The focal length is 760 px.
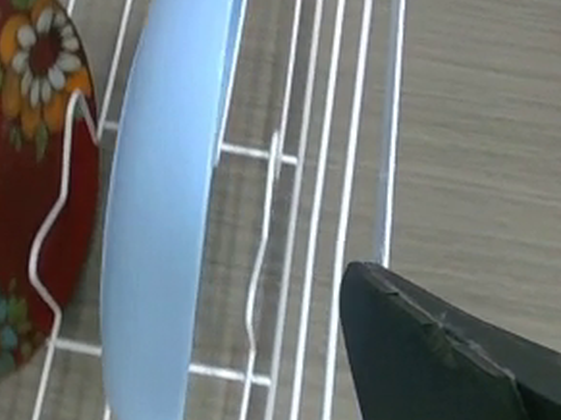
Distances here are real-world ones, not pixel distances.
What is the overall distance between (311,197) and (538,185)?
127mm

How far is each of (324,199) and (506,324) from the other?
111 millimetres

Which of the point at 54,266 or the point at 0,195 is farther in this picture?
the point at 54,266

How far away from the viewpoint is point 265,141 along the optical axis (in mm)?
408

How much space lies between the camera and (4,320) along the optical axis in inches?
11.49

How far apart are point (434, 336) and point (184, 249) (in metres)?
0.09

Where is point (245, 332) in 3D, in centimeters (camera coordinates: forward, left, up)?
(37.6, 1.8, -6.0)

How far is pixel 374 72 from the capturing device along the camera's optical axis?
1.431 feet

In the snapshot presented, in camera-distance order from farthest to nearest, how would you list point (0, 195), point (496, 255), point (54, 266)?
point (496, 255) > point (54, 266) > point (0, 195)

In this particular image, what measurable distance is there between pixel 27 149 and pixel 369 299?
208mm

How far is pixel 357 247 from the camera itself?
403mm

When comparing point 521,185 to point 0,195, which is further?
point 521,185

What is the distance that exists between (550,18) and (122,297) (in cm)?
36.7

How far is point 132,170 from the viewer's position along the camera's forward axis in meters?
0.19

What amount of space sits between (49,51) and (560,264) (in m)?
0.29

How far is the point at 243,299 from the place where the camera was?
381 millimetres

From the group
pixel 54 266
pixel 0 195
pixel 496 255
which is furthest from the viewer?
pixel 496 255

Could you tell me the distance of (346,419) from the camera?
0.38 metres

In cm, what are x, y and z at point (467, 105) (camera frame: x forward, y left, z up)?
(44.4, -10.2, 5.9)

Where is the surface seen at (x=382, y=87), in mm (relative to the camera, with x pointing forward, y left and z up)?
(434, -55, 68)

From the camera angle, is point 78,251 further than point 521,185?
No

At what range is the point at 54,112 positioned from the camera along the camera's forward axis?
320 millimetres

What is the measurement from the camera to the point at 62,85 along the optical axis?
325 mm
